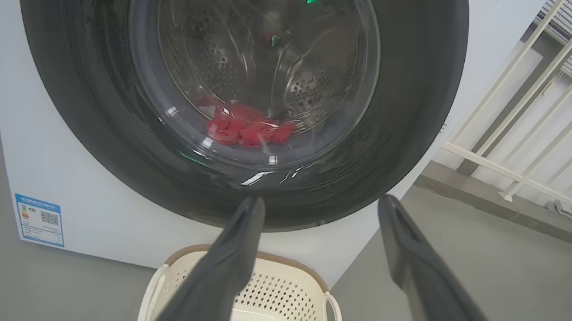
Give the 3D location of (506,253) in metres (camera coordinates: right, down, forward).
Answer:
(1.016, 0.429, 1.161)

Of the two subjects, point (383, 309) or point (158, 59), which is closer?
point (158, 59)

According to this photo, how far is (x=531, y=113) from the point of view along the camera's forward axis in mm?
1316

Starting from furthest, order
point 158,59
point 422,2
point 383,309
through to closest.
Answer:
point 383,309 → point 158,59 → point 422,2

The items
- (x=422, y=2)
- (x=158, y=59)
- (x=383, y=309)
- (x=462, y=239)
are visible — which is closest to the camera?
(x=422, y=2)

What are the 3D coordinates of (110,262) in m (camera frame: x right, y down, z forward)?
(-0.347, 0.204, 0.589)

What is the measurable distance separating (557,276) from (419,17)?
5.199 ft

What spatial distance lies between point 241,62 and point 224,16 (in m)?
0.06

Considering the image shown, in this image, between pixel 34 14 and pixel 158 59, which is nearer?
pixel 34 14

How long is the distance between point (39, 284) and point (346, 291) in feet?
2.10

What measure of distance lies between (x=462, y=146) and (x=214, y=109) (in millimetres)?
1509

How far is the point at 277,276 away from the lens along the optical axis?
561 mm

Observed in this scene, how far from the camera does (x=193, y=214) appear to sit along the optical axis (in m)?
0.45

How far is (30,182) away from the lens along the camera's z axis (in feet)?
1.55

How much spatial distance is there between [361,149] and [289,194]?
0.13 m

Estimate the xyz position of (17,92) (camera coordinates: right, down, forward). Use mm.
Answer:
(-344, -87, 397)

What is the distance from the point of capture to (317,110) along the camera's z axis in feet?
1.49

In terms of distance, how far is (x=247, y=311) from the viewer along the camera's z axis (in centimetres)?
58.5

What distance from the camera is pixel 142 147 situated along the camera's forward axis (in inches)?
15.96

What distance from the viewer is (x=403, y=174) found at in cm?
38.8

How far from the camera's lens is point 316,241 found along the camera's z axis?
0.54 m

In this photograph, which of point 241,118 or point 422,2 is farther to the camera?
point 241,118

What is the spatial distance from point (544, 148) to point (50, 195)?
6.531 ft
